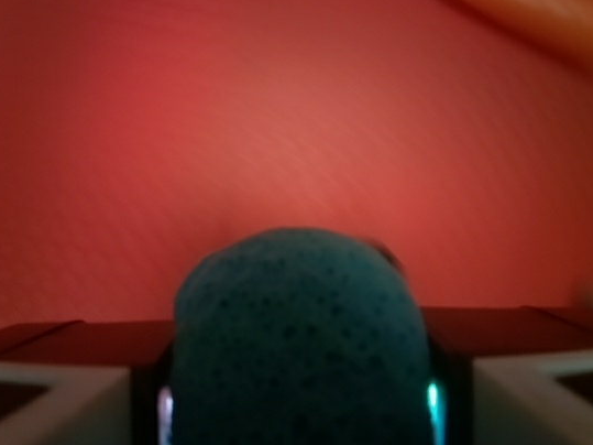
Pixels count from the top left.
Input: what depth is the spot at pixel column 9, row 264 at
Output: 169 millimetres
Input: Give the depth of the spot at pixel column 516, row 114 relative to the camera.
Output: 182 millimetres
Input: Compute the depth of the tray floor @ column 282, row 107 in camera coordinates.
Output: 174 millimetres
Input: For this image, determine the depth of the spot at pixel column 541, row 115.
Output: 184 millimetres
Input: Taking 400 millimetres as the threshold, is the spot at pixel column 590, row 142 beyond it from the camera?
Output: No
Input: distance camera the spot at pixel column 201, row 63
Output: 169 millimetres
